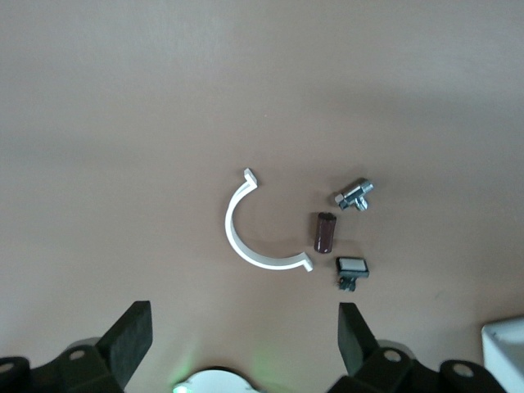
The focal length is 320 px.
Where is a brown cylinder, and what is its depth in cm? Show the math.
Location: (326, 220)
Edges: (322, 253), (327, 213)
Size in the image = sqrt((327 - 322)^2 + (253 - 213)^2) = 40 px
Actual size ≈ 6.5 cm
Depth = focal length * actual size / size in the image = 320 * 6.5 / 40 = 52.0 cm
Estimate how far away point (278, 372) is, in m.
0.664
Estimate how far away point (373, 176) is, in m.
0.486
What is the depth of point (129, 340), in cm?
12.8
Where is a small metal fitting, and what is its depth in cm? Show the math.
Location: (352, 196)
Edges: (342, 209), (372, 185)
Size in the image = sqrt((372 - 342)^2 + (209 - 185)^2) = 38 px
Actual size ≈ 5.7 cm
Depth = focal length * actual size / size in the image = 320 * 5.7 / 38 = 48.0 cm
